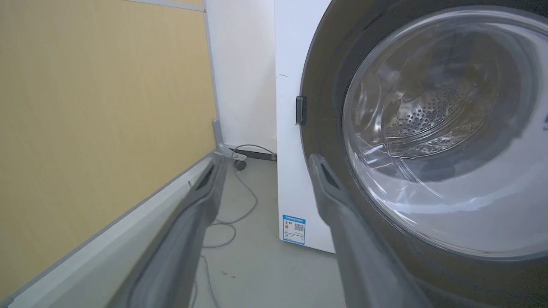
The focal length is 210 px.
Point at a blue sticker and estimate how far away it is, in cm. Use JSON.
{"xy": [293, 225], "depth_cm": 62.6}
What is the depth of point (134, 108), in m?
0.725
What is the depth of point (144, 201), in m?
0.832
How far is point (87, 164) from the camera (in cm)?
61.9
